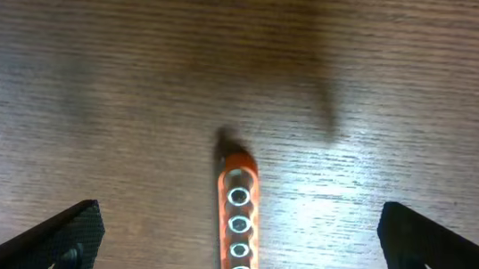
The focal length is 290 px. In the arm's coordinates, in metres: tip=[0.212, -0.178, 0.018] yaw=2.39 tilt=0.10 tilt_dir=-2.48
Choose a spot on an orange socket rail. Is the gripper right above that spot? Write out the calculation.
Orange socket rail: at (238, 183)
Going straight down, the gripper lands at: (236, 194)
Error right in the image ≈ 0.001 m
Error up in the image ≈ 0.002 m
Image right, in the arm's axes = (cos(yaw), sin(yaw)) = (cos(2.39), sin(2.39)) = (-0.731, 0.683)
Image up, in the arm's axes = (-sin(yaw), cos(yaw)) = (-0.683, -0.731)
Move = error right × image right + error up × image up = 0.001 × (-0.731, 0.683) + 0.002 × (-0.683, -0.731) = (-0.002, -0.001) m
Goal = tip + move = (0.212, -0.178) + (-0.002, -0.001) = (0.210, -0.179) m
Length of the move = √((-0.002)² + (-0.001)²) = 0.002 m
Lined up (within 0.02 m)? 0.002 < 0.02, so yes
